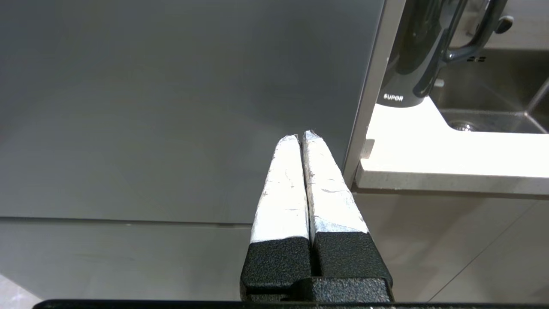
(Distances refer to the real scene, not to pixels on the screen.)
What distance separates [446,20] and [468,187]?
249mm

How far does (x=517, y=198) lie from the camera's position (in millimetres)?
437

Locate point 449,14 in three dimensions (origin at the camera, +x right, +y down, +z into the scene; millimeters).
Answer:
(253, -209, 403)

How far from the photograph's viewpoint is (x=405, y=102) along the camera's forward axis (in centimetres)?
49.7

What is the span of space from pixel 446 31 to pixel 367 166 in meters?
0.242

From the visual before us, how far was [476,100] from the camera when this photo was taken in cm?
85.4

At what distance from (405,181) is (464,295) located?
55.9 centimetres

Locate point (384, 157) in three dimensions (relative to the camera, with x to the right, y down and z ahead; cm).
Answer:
(16.6, -0.2, 42.5)

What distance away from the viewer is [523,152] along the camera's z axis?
442 millimetres

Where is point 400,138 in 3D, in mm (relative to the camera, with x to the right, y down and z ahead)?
(205, -32, 456)

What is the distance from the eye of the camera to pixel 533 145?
0.452 meters

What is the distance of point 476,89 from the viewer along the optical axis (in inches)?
32.63

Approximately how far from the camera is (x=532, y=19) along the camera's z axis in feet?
2.596

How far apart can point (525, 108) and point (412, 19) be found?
73.0 cm

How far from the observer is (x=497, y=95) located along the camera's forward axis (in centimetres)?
84.5

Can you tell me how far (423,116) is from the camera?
1.631ft
